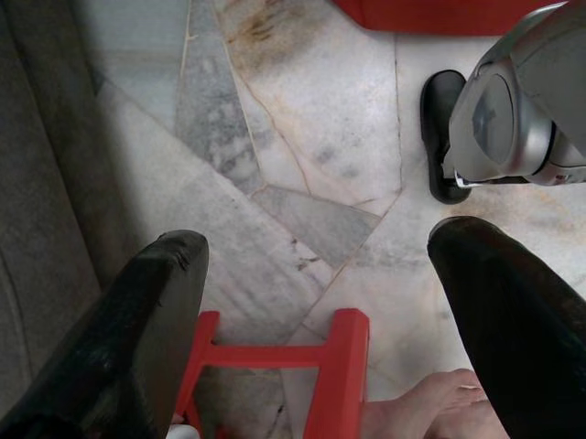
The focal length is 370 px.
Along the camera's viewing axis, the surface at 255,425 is 774 mm out.
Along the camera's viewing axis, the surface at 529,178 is 242 mm out.
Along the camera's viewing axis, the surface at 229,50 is 551 mm out.
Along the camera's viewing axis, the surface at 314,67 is 542 mm out.
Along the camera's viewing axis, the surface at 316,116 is 564 mm out.
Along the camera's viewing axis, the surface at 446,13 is 467 mm out.
